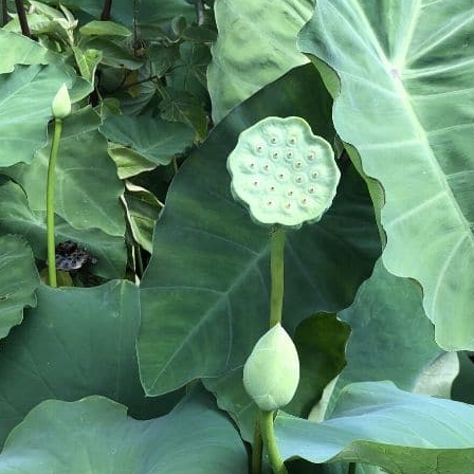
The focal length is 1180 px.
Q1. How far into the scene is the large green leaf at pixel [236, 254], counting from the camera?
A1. 4 feet

